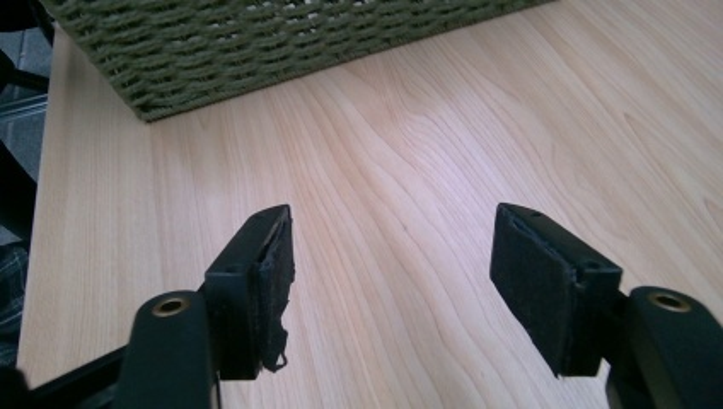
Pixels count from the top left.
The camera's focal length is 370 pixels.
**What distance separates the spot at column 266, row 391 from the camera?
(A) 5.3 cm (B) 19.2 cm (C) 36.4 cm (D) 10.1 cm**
B

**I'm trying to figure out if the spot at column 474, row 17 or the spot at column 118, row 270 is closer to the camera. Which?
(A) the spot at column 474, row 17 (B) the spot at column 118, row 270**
B

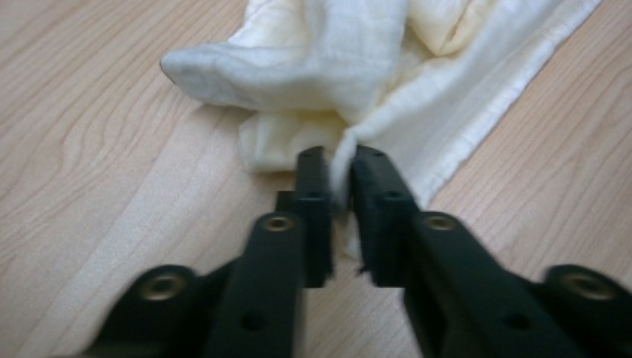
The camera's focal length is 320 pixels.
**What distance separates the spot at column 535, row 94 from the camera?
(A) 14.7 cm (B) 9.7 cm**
A

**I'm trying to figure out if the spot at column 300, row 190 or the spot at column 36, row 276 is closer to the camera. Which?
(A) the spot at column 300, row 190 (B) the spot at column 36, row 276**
A

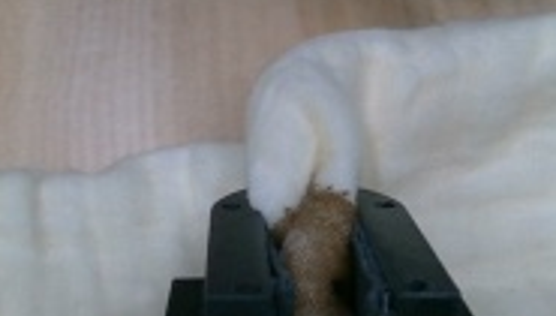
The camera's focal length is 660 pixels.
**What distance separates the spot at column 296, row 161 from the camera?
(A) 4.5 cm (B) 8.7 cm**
B

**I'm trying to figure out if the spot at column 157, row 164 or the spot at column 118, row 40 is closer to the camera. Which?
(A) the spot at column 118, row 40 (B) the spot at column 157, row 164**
B

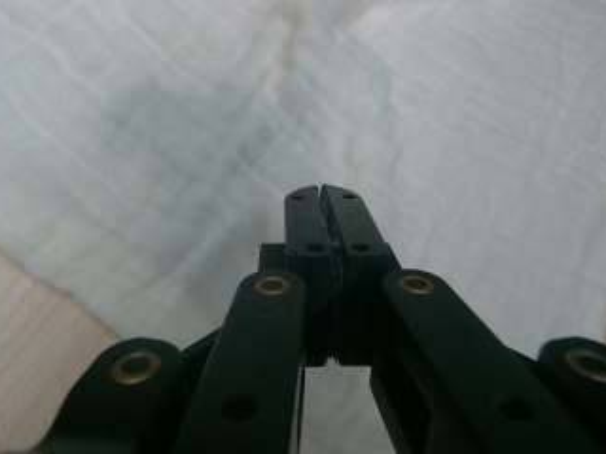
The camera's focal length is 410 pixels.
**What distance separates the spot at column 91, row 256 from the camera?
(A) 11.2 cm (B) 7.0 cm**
A

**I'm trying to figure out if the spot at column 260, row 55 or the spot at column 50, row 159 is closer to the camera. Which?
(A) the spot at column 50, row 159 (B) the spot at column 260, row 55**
A

